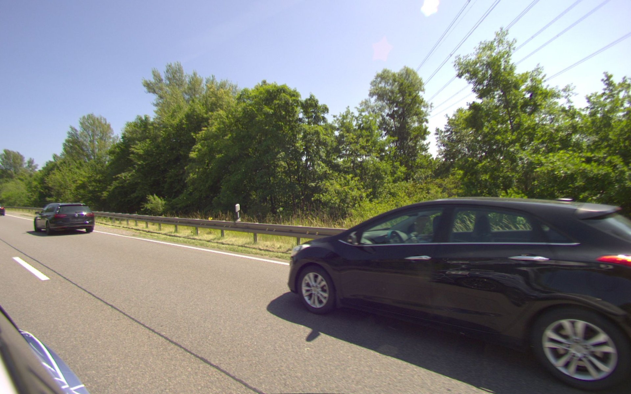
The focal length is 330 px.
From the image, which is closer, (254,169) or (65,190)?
(254,169)

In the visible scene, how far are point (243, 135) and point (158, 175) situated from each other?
1436cm

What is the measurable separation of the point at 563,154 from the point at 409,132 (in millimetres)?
14586

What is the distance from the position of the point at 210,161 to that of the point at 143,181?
8.76 m

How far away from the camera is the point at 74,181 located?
179ft

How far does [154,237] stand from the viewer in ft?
44.9

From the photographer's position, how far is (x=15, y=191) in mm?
76829

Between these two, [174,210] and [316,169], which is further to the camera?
[174,210]

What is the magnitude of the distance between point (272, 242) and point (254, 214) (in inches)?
295

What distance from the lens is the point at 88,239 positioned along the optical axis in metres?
13.5

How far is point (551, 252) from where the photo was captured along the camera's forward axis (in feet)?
9.47

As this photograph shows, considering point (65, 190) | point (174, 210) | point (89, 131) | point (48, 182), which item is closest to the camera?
point (174, 210)

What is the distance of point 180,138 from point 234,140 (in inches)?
385

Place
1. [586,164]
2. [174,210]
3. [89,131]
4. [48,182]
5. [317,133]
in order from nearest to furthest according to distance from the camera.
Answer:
[586,164] < [317,133] < [174,210] < [48,182] < [89,131]

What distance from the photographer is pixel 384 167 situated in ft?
63.0

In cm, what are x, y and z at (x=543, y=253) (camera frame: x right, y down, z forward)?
(202, 49, 285)

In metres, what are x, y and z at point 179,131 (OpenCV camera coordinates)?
(-12.15, -5.81, 30.39)

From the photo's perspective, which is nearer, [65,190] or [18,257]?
[18,257]

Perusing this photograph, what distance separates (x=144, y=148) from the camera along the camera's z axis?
31.9 metres

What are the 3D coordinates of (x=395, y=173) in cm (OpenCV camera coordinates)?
(633, -159, 2436)

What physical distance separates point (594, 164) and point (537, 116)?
13.1ft

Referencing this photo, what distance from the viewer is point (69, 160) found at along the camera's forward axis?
65.2m

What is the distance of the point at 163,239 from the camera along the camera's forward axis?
1279cm
